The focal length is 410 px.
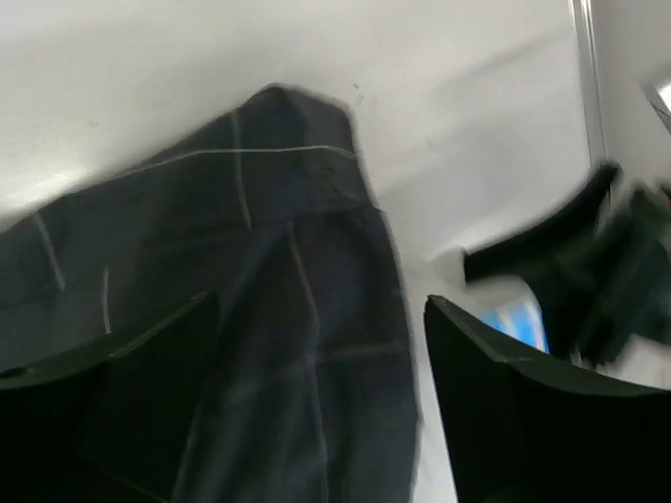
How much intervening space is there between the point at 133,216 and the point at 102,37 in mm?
125

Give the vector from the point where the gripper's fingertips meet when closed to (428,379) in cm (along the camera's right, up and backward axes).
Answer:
(11.5, -13.0, -33.4)

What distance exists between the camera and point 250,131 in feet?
1.072

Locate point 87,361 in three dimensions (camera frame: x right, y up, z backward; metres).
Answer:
(-0.050, -0.021, -0.082)

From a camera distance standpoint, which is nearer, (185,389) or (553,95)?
(185,389)

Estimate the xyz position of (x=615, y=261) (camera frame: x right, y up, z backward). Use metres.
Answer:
(0.123, -0.003, -0.179)

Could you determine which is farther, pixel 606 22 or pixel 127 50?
pixel 606 22

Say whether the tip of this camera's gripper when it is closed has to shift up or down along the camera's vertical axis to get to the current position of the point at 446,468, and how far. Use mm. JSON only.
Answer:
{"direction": "down", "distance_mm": 259}

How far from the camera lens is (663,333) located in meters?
0.197

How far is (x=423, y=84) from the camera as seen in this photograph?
0.399 meters

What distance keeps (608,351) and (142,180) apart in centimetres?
31.0

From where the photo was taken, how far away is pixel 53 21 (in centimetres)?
26.9

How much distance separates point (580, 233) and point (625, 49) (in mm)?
417

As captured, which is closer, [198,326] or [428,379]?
[198,326]

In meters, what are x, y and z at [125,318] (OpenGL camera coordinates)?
(-0.140, -0.042, -0.273)

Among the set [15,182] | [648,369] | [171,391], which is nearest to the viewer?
[171,391]

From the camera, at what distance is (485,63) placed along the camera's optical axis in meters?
0.427

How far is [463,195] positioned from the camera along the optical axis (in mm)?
450

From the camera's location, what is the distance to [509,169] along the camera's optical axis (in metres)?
0.471

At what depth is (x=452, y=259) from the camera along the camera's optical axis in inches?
18.19

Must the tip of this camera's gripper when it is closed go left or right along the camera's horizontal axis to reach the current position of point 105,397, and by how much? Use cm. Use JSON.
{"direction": "left", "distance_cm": 3.8}

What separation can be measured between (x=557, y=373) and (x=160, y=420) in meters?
0.092

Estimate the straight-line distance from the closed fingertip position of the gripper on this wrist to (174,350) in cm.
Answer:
5.4

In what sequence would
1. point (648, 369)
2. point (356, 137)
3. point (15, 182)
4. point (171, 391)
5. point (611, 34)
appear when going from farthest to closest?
point (648, 369), point (611, 34), point (356, 137), point (15, 182), point (171, 391)

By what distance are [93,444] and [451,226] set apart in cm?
41.9

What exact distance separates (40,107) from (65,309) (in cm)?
13.8

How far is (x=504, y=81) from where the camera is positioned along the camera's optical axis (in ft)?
1.451
